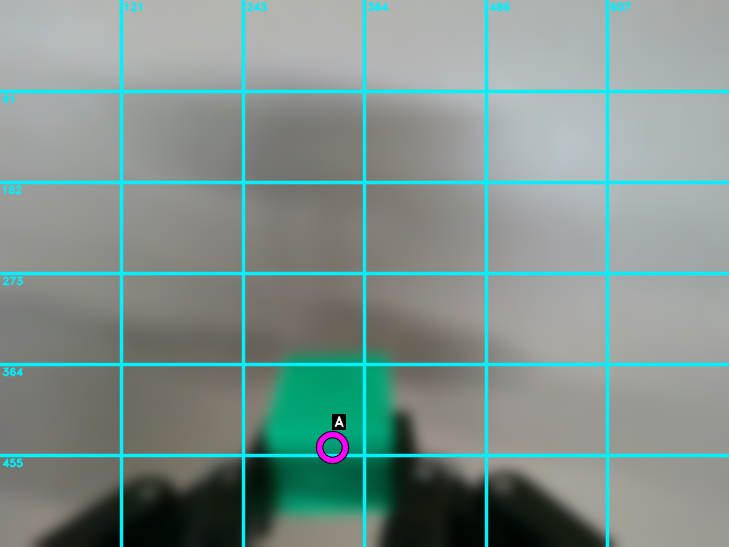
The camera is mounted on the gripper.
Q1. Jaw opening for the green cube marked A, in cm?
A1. Approx. 3.6 cm.

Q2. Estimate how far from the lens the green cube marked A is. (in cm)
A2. Approx. 12.3 cm.

